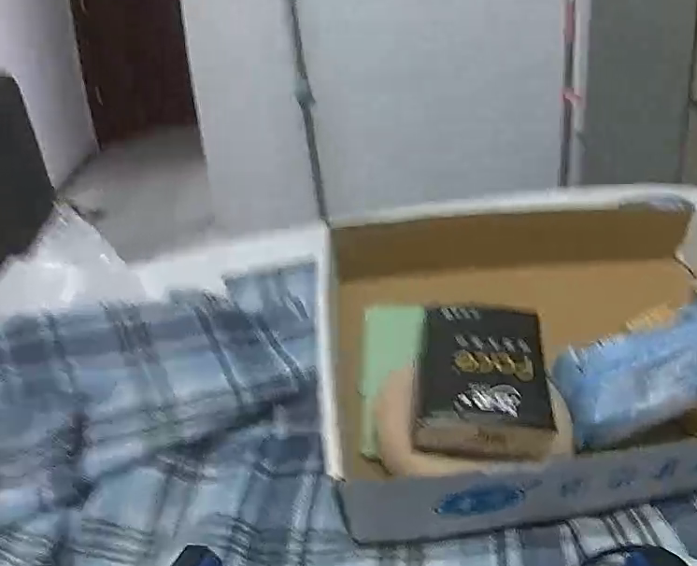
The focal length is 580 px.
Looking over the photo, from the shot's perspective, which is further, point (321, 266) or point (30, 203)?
point (30, 203)

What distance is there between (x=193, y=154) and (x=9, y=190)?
106.31 inches

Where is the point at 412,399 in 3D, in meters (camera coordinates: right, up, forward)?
(0.025, -0.046, 0.223)

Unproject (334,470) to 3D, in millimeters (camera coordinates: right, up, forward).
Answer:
(-5, -58, 174)

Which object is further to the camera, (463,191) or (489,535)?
(463,191)

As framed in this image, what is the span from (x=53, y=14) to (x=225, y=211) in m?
2.814

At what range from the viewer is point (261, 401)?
0.853 feet

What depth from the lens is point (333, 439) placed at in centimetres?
18.5

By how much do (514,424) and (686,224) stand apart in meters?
0.234

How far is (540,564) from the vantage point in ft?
0.575

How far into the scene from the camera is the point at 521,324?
22.3cm

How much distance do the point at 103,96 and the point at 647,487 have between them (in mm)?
4178

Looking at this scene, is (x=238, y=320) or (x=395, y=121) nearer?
(x=238, y=320)

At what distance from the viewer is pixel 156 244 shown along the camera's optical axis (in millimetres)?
2368

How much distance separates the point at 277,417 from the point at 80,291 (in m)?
0.148

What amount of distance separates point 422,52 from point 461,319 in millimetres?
1194

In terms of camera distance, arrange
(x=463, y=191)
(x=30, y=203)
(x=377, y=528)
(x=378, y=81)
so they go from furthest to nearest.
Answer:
(x=463, y=191) → (x=378, y=81) → (x=30, y=203) → (x=377, y=528)

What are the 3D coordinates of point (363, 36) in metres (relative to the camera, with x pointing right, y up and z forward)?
(0.020, 0.574, 1.247)

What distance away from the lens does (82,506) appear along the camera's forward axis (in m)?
0.209

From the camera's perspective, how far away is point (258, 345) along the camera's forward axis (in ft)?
0.946

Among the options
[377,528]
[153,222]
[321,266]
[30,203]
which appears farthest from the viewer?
[153,222]

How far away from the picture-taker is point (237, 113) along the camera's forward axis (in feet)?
4.277

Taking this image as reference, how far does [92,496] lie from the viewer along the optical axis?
8.37 inches
